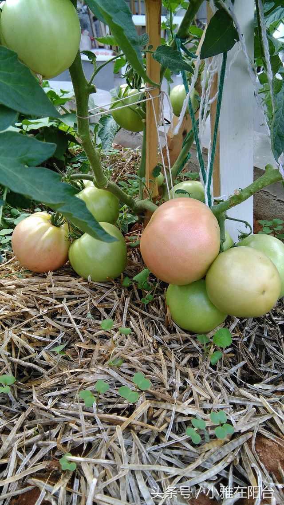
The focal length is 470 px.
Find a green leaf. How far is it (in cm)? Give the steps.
Position in the image: (218, 35)
Edge pixels: (208, 57), (228, 14)
Apparent span = √((228 − 208)² + (57 − 14)²) = 47 px
True span ≈ 4.6 cm
Distance = focal length × true span / apparent span = 470 × 4.6 / 47 = 46.0 cm
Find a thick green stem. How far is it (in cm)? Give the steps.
Position in the image: (248, 191)
Edge pixels: (214, 213), (278, 171)
Apparent span = √((278 − 214)² + (213 − 171)²) = 77 px
True span ≈ 7.7 cm
Distance = focal length × true span / apparent span = 470 × 7.7 / 77 = 47.0 cm
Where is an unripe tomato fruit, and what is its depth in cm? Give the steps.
Position in the image: (180, 241)
Edge pixels: (166, 282), (195, 200)
Apparent span = √((195 − 166)² + (282 − 200)²) = 87 px
True span ≈ 8.2 cm
Distance = focal length × true span / apparent span = 470 × 8.2 / 87 = 44.3 cm
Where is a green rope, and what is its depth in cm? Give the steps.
Position in the image: (215, 128)
Edge pixels: (208, 205), (225, 53)
Apparent span = √((225 − 208)² + (205 − 53)²) = 153 px
True span ≈ 16.2 cm
Distance = focal length × true span / apparent span = 470 × 16.2 / 153 = 49.8 cm
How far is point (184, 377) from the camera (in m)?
0.474
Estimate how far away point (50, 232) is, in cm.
61.3
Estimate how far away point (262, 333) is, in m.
0.540
